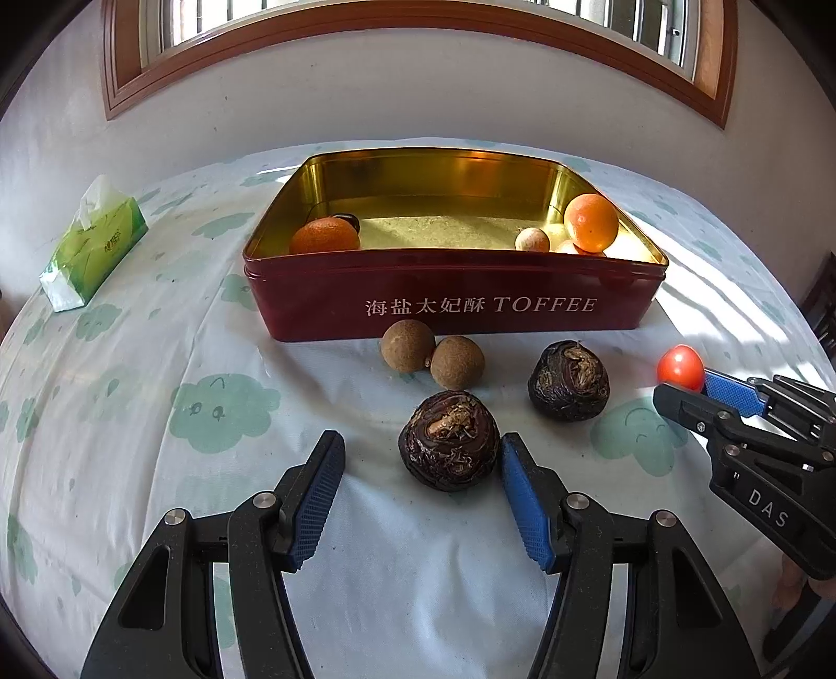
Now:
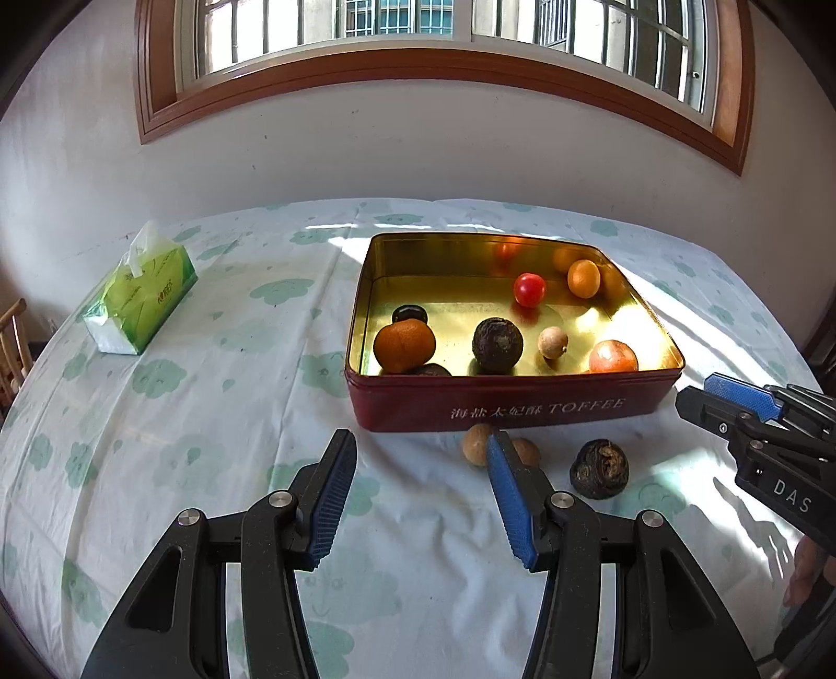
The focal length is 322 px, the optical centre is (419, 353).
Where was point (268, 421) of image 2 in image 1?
[182, 341]
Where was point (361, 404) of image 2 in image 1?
[266, 304]
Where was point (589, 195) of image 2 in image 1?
[561, 138]
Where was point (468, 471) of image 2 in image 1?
[391, 383]
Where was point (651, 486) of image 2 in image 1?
[640, 411]
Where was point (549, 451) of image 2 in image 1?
[500, 360]
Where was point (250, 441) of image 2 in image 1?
[162, 363]
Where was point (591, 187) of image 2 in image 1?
[563, 131]
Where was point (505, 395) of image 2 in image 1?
[431, 278]
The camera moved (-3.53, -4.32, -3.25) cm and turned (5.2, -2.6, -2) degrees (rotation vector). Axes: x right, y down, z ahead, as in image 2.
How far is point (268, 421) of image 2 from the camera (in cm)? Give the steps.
In image 1: (182, 341)
Lens distortion: too large to triangulate
Estimated depth ≈ 19.7 cm
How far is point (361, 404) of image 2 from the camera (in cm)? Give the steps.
In image 1: (266, 304)
Lens distortion: too large to triangulate
Estimated depth ≈ 17.9 cm
